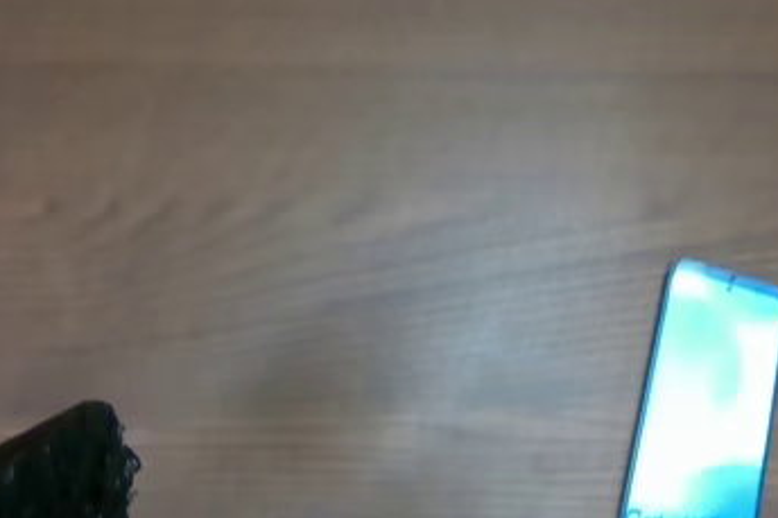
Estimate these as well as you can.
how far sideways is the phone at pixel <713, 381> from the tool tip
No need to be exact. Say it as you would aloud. right by thirteen centimetres
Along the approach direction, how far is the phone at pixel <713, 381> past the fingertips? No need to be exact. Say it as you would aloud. twenty-six centimetres
